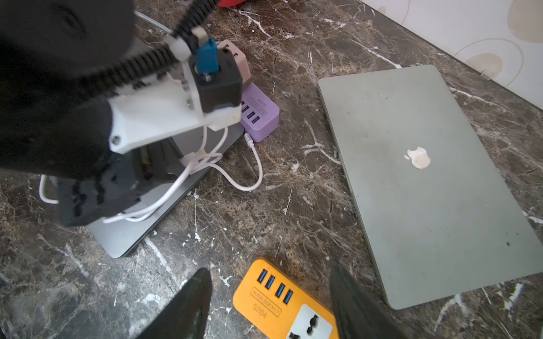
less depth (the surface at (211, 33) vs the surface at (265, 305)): the surface at (265, 305)
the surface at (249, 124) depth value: 10.0 in
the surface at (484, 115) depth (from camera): 12.4 in
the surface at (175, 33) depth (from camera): 4.1 in
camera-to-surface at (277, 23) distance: 14.4 in
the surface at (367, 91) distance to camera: 11.9 in
